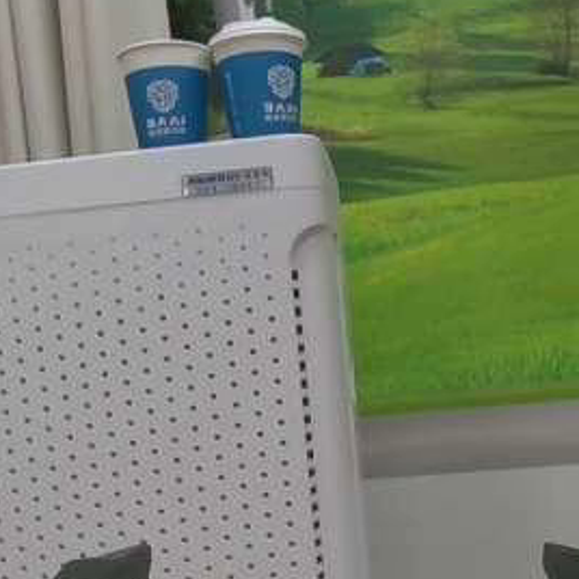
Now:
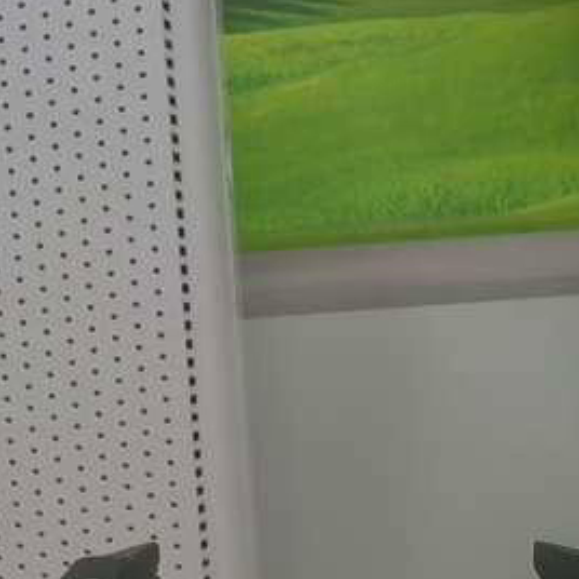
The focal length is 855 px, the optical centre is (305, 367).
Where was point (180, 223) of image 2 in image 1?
[315, 516]
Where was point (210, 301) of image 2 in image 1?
out of view
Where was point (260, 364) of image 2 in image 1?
[380, 524]
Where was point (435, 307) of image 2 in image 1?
[554, 468]
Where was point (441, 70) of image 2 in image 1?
[559, 232]
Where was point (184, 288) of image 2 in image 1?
[320, 577]
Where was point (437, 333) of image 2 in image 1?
[557, 494]
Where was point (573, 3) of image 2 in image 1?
out of view
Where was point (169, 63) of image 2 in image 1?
[303, 366]
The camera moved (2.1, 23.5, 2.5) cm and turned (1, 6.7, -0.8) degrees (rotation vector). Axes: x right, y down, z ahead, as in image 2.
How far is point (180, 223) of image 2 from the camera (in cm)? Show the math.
Same point in image 1: (315, 516)
Lens distortion: small
Without the rotation = (315, 516) rotated by (-1, -6.7, 0.8) degrees = (212, 532)
Parallax in y = 532 - 223 = 309 px
Pixels from centre = 532 - 367 = 165 px
Depth = (focal length · move down - pixels from centre · move ahead) / parallax = (855 · 23.5 - 165 · 2.5) / 309 = (20092.5 - 412.5) / 309 = 19680 / 309 = 63.7 cm
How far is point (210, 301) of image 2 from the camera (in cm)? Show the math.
Same point in image 1: out of view, so can't triangulate
Depth ≈ 64.9 cm
